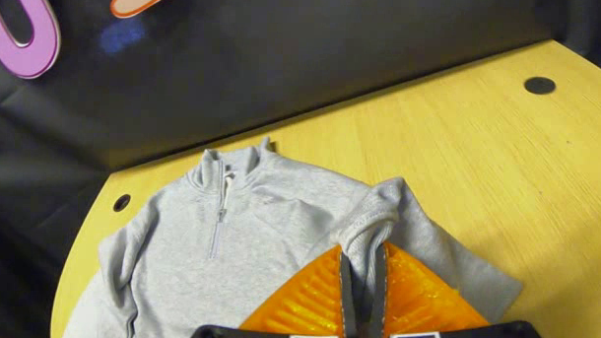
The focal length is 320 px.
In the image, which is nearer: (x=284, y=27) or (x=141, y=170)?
(x=284, y=27)

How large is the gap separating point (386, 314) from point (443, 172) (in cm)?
32.9

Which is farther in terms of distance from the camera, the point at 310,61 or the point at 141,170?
the point at 141,170

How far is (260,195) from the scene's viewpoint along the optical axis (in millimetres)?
468

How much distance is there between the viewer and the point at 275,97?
1.868ft

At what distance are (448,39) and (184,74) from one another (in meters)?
0.49

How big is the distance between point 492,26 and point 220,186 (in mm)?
587

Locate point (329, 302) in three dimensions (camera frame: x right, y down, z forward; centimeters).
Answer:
(0.8, 5.5, 10.5)

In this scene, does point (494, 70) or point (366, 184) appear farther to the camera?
point (494, 70)

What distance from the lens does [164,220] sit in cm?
52.9

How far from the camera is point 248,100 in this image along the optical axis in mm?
574

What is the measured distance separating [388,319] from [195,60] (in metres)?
0.54

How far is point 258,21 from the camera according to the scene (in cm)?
46.5

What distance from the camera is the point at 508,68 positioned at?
18.08 inches

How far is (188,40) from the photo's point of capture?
485 mm

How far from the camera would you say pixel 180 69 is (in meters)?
0.52

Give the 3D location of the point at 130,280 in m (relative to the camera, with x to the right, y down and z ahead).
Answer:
(-0.283, 0.214, 0.434)

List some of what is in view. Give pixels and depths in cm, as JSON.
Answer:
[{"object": "black cloth wall", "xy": [342, 11], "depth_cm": 44.8}, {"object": "grey zip-neck pullover", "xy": [224, 237], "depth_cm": 44.2}, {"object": "wooden table", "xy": [598, 188], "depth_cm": 24.3}]
